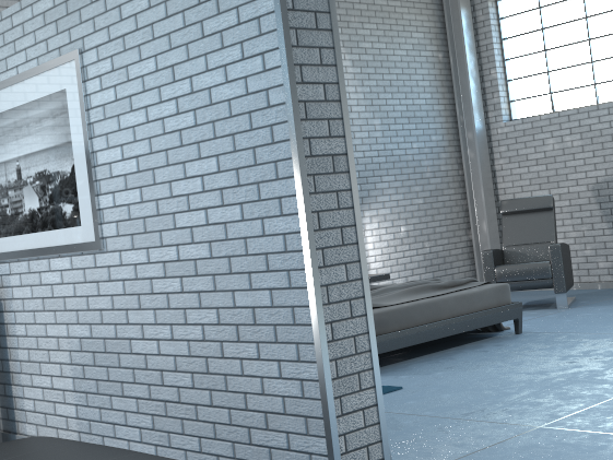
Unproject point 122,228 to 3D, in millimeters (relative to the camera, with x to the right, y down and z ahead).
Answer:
(-886, -5, 4627)

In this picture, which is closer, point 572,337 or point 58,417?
point 58,417

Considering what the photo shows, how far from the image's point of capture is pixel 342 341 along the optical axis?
381cm

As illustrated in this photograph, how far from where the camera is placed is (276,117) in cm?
378

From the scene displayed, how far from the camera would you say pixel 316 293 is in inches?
147

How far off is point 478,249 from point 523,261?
166 cm

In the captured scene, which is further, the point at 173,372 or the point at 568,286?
the point at 568,286

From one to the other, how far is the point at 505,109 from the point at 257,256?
8329 mm

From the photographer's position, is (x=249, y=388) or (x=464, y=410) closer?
(x=249, y=388)

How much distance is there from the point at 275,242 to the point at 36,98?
1.96m

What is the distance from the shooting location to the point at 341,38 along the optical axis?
10.6 metres

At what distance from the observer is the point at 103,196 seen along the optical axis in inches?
186

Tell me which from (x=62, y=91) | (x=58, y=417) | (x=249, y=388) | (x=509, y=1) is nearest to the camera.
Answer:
(x=249, y=388)

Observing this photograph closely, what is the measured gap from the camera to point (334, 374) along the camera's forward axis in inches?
148

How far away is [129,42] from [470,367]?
3.51 meters

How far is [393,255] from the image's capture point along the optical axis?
35.8ft

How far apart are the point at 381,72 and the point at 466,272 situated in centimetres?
262

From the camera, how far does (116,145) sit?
4607mm

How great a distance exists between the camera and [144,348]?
458 cm

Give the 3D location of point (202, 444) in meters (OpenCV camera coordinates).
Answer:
(-0.46, 0.95, 4.32)

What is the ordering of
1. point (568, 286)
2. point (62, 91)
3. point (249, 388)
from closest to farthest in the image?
point (249, 388) < point (62, 91) < point (568, 286)

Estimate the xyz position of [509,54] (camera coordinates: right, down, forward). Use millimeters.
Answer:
(2410, -2099, 11745)

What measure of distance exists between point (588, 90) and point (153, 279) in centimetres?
785
